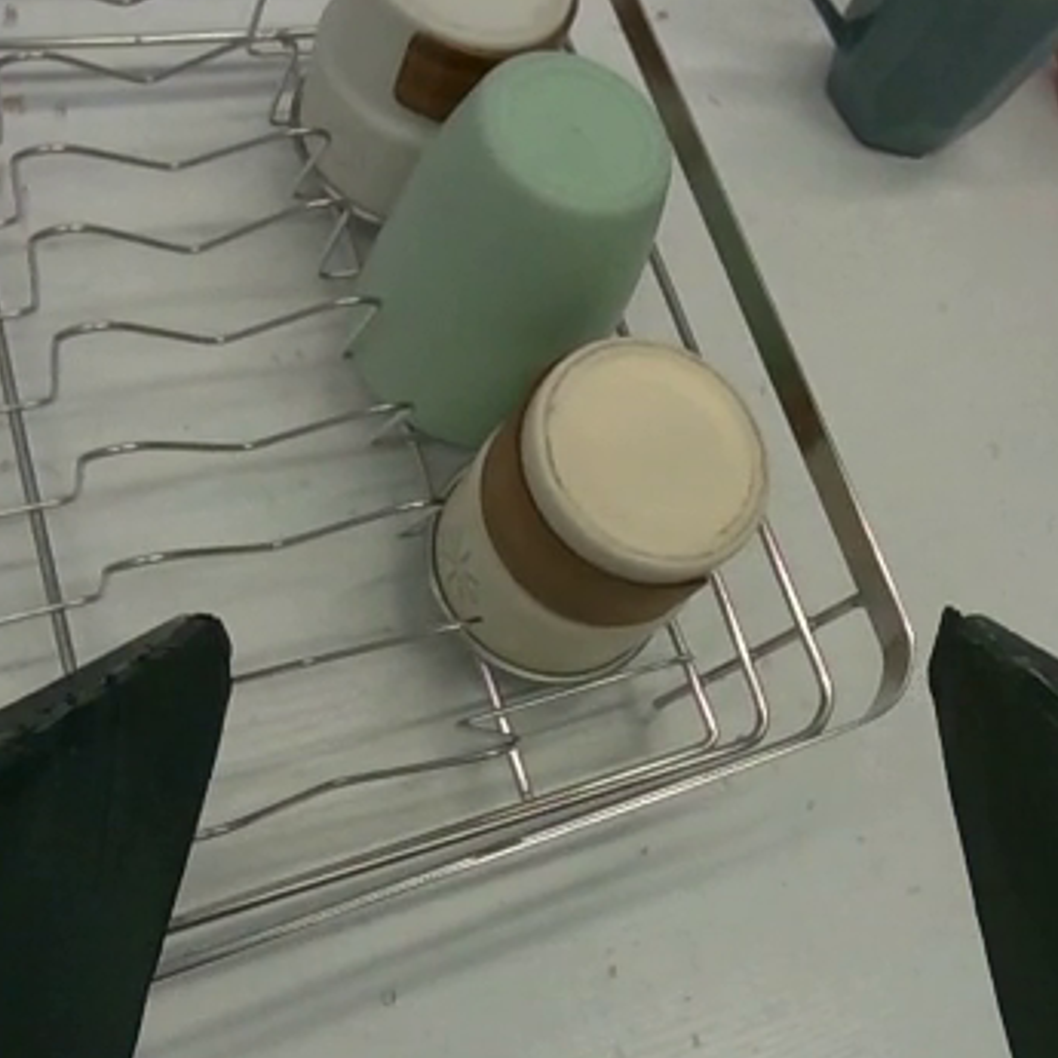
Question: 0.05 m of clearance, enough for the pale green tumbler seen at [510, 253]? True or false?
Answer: False.

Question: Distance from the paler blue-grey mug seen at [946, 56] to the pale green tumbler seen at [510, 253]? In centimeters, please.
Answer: 25.0 cm.

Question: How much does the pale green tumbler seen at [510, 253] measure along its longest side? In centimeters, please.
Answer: 11.8 cm.

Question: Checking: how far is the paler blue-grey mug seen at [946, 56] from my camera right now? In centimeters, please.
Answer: 46.4 cm.

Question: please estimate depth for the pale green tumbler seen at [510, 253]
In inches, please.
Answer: 11.8 in.

